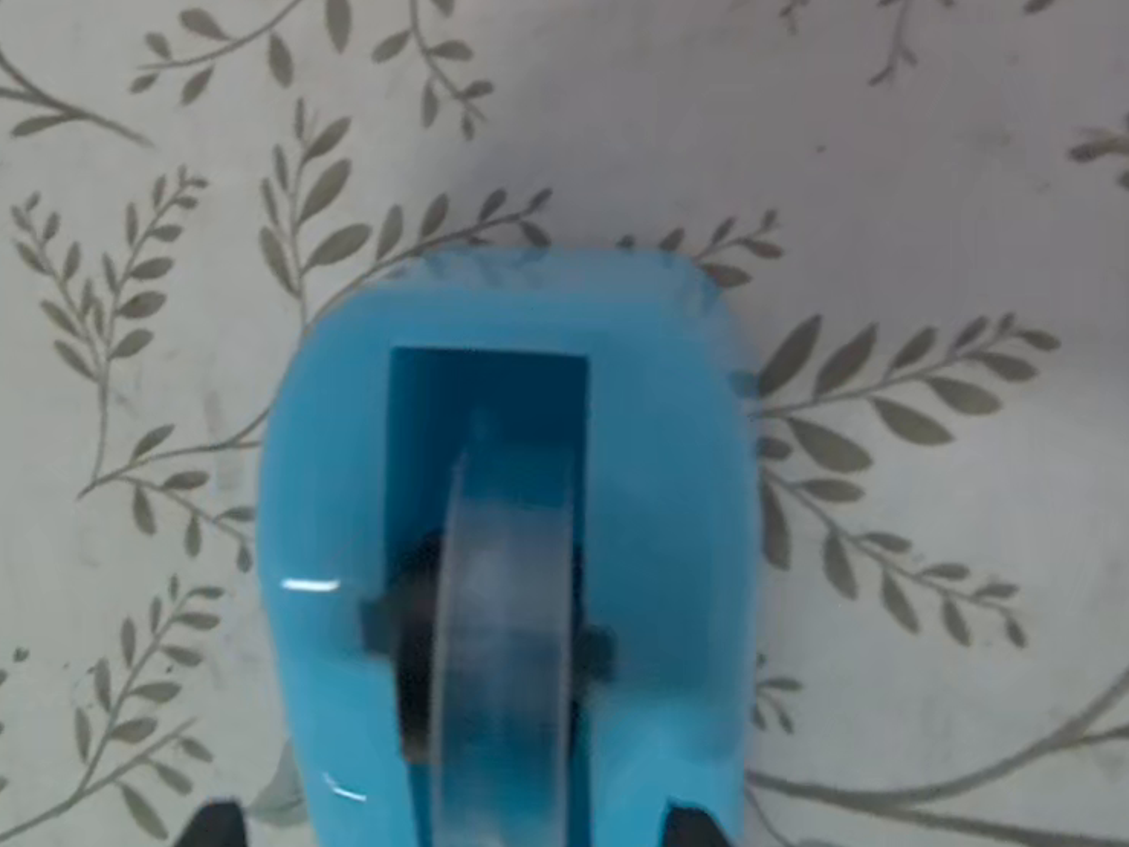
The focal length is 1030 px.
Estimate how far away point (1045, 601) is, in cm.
13.1
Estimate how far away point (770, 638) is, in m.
0.14
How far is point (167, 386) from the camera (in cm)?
16.2
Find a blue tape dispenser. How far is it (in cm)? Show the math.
Location: (509, 474)
Endpoints: (291, 734), (745, 739)
Apparent span = √((745 - 291)² + (739 - 734)²) = 454 px
Physical span ≈ 5.1 cm
Distance = focal length × physical span / apparent span = 1030 × 5.1 / 454 = 11.6 cm
